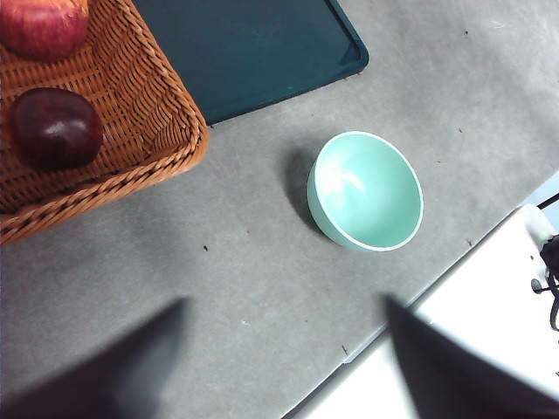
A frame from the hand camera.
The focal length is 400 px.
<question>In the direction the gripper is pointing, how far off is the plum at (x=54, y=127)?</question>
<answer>~0.161m</answer>
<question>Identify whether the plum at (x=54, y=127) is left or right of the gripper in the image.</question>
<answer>Left</answer>
